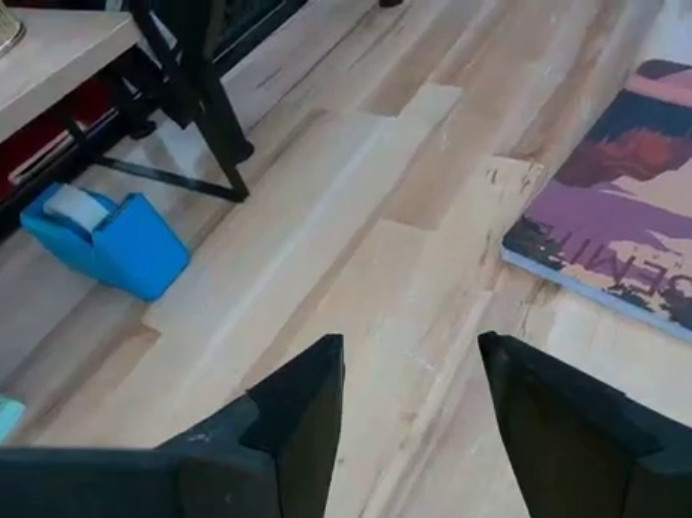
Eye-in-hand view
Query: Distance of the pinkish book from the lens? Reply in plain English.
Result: The z-distance from the camera to the pinkish book is 27.8 cm.
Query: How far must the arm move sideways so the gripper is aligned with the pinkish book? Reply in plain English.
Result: The side-to-side move that centers the gripper on the pinkish book is 17.2 cm to the right.
